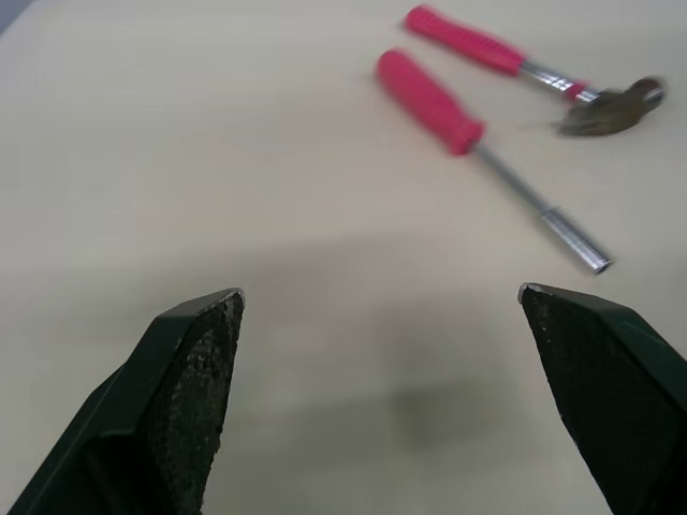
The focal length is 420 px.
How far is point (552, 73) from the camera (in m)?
0.247
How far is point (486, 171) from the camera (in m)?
0.192
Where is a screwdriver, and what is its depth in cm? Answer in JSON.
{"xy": [440, 112], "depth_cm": 20.2}
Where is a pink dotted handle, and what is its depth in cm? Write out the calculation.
Pixel: (406, 81)
Endpoints: (413, 115), (441, 87)
Apparent size = √((441 - 413)² + (115 - 87)²) = 40 px
Actual size ≈ 1.9 cm
Distance = focal length · actual size / apparent size = 420 · 1.9 / 40 = 19.9 cm
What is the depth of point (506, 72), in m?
0.249
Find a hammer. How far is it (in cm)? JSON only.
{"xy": [599, 113], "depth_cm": 21.6}
